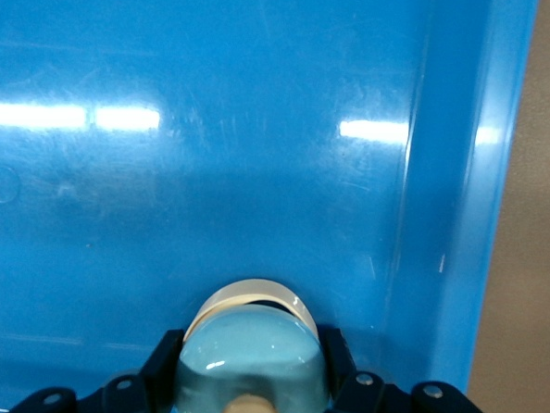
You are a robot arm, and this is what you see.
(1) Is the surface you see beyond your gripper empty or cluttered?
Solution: Empty
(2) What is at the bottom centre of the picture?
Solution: It's a glossy, rounded, pale-blue object with a cream-coloured band.
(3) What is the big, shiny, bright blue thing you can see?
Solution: It looks like a plastic tray or bin.
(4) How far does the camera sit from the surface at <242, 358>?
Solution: approximately 0.116 m
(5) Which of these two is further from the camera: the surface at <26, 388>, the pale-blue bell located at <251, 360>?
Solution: the surface at <26, 388>
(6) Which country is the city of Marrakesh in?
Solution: Morocco
